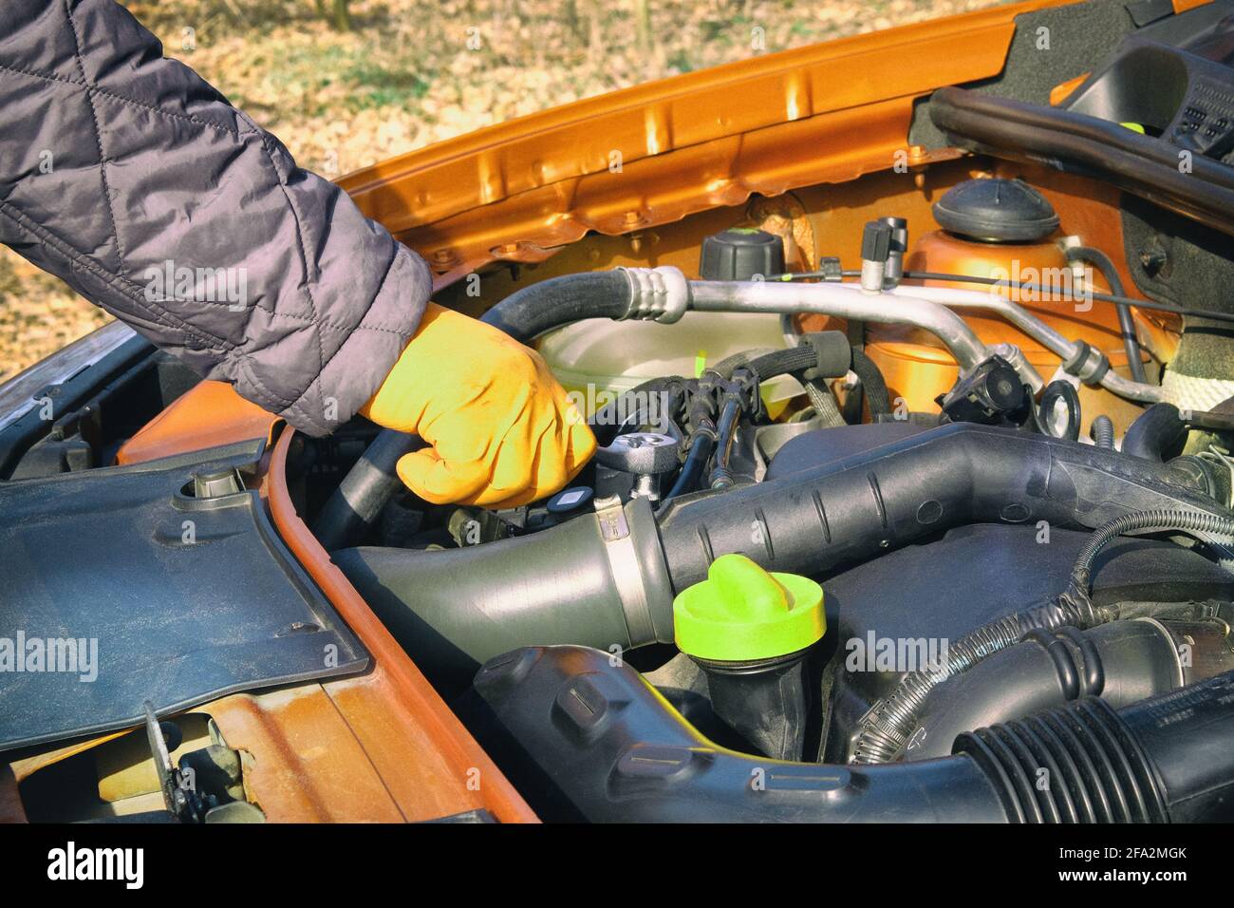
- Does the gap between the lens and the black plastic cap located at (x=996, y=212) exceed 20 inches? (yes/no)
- Yes
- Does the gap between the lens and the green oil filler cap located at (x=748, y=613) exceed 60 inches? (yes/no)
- No
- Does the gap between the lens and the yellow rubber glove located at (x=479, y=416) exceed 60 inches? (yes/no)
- No
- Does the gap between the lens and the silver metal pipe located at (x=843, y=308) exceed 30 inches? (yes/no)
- Yes
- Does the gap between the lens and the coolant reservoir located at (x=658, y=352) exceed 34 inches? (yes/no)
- Yes
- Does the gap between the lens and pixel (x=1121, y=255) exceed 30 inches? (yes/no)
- Yes
